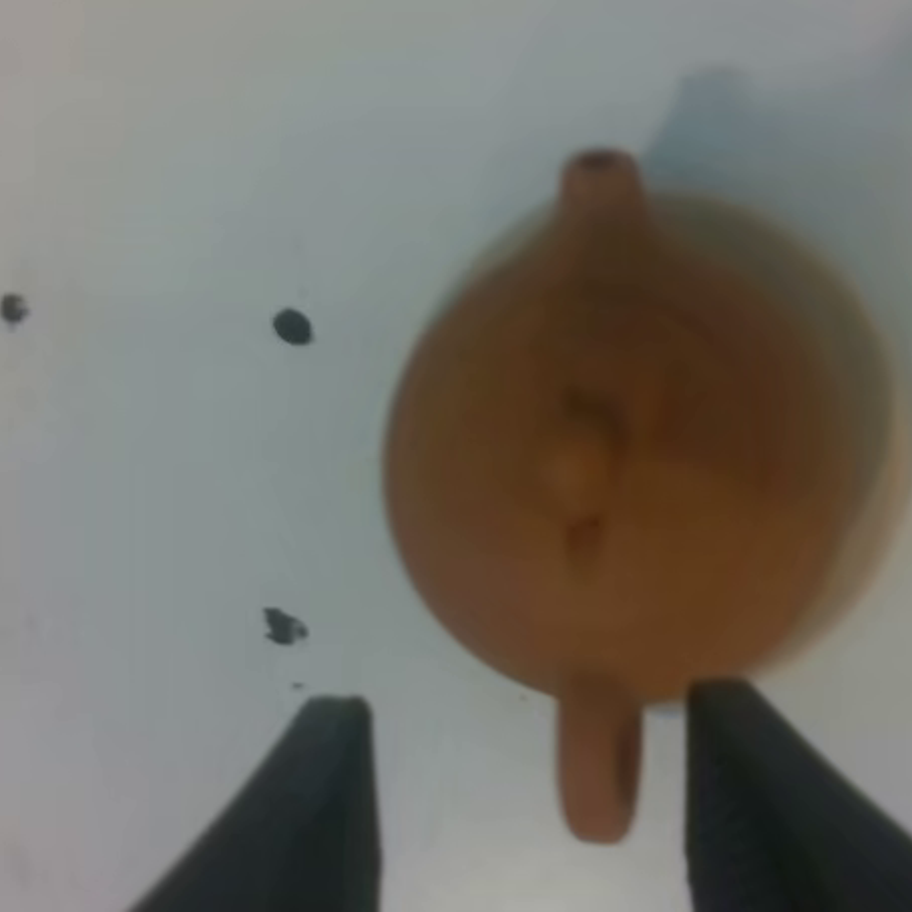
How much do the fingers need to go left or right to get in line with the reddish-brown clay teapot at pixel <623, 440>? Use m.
right 0.026 meters
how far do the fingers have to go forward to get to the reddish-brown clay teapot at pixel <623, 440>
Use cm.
9.3 centimeters
